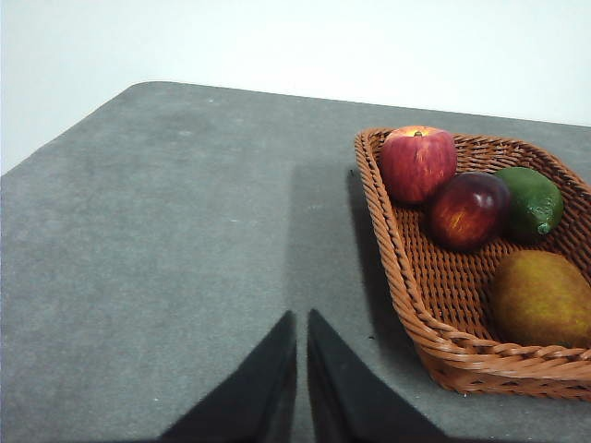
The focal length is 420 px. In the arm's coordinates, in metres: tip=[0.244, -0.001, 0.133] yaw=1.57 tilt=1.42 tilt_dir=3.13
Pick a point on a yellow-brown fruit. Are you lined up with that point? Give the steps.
Yellow-brown fruit: at (541, 296)
Where the gripper would land if lowered vertically: below the picture
Gap right in the picture ≈ 0.146 m
Gap up in the picture ≈ 0.103 m
Picture right, in the arm's axes = (cos(yaw), sin(yaw)) = (cos(1.57), sin(1.57)) = (0.001, 1.000)
Picture up, in the arm's axes = (-sin(yaw), cos(yaw)) = (-1.000, 0.001)
Move = gap right × picture right + gap up × picture up = 0.146 × (0.001, 1.000) + 0.103 × (-1.000, 0.001) = (-0.103, 0.146) m
Target = tip + move = (0.244, -0.001) + (-0.103, 0.146) = (0.141, 0.145) m
Distance to move = √((-0.103)² + 0.146²) = 0.179 m
Lined up (within 0.02 m)? 0.179 ≥ 0.02, so no
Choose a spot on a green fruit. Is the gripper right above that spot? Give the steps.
Green fruit: at (531, 202)
Where the gripper would land if lowered vertically: below the picture
Gap right in the picture ≈ 0.187 m
Gap up in the picture ≈ 0.208 m
Picture right, in the arm's axes = (cos(yaw), sin(yaw)) = (cos(1.57), sin(1.57)) = (0.001, 1.000)
Picture up, in the arm's axes = (-sin(yaw), cos(yaw)) = (-1.000, 0.001)
Move = gap right × picture right + gap up × picture up = 0.187 × (0.001, 1.000) + 0.208 × (-1.000, 0.001) = (-0.208, 0.187) m
Target = tip + move = (0.244, -0.001) + (-0.208, 0.187) = (0.036, 0.186) m
Distance to move = √((-0.208)² + 0.187²) = 0.280 m
Lined up (within 0.02 m)? 0.280 ≥ 0.02, so no
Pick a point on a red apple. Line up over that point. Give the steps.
Red apple: at (417, 163)
Where the gripper would land if lowered vertically: below the picture
Gap right in the picture ≈ 0.102 m
Gap up in the picture ≈ 0.245 m
Picture right, in the arm's axes = (cos(yaw), sin(yaw)) = (cos(1.57), sin(1.57)) = (0.001, 1.000)
Picture up, in the arm's axes = (-sin(yaw), cos(yaw)) = (-1.000, 0.001)
Move = gap right × picture right + gap up × picture up = 0.102 × (0.001, 1.000) + 0.245 × (-1.000, 0.001) = (-0.245, 0.102) m
Target = tip + move = (0.244, -0.001) + (-0.245, 0.102) = (-0.001, 0.101) m
Distance to move = √((-0.245)² + 0.102²) = 0.265 m
Lined up to begin with (within 0.02 m)? 0.265 ≥ 0.02, so no
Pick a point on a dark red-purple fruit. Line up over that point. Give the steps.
Dark red-purple fruit: at (465, 209)
Where the gripper would land if lowered vertically: below the picture
Gap right in the picture ≈ 0.127 m
Gap up in the picture ≈ 0.187 m
Picture right, in the arm's axes = (cos(yaw), sin(yaw)) = (cos(1.57), sin(1.57)) = (0.001, 1.000)
Picture up, in the arm's axes = (-sin(yaw), cos(yaw)) = (-1.000, 0.001)
Move = gap right × picture right + gap up × picture up = 0.127 × (0.001, 1.000) + 0.187 × (-1.000, 0.001) = (-0.187, 0.127) m
Target = tip + move = (0.244, -0.001) + (-0.187, 0.127) = (0.057, 0.126) m
Distance to move = √((-0.187)² + 0.127²) = 0.226 m
Lined up to begin with (within 0.02 m)? 0.226 ≥ 0.02, so no
